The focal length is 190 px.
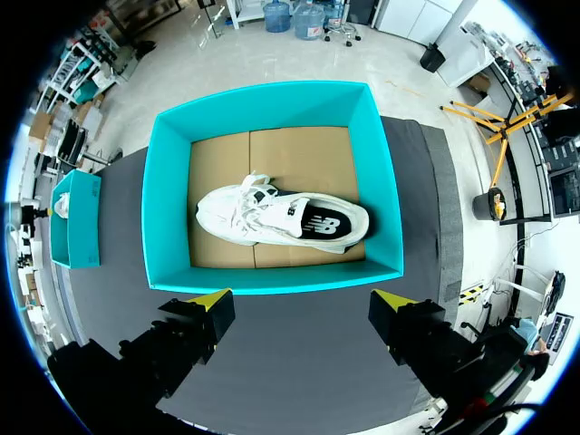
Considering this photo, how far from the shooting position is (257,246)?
0.35 meters

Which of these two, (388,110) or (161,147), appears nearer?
(161,147)

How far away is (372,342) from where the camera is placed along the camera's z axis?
34.9cm

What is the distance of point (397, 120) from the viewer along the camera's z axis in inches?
14.81

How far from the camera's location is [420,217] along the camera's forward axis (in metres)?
0.36

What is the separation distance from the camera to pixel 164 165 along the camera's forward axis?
10.44 inches

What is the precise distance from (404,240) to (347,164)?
19.9cm

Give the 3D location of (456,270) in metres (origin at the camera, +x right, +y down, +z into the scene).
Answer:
(0.398, 0.123, 0.364)

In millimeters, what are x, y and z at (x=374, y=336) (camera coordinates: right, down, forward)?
(161, 254, 350)

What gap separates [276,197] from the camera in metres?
0.27

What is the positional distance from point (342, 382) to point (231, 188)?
1.665 ft

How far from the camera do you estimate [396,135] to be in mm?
373

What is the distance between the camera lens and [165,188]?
27.3 cm

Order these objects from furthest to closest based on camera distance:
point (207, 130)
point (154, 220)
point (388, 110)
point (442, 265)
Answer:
point (388, 110)
point (442, 265)
point (207, 130)
point (154, 220)

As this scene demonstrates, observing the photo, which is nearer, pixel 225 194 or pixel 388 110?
pixel 225 194

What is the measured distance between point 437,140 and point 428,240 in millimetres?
272

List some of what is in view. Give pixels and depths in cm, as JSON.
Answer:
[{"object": "white shoe", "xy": [273, 216], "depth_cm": 25.3}]

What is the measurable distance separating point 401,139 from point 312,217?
29.4cm
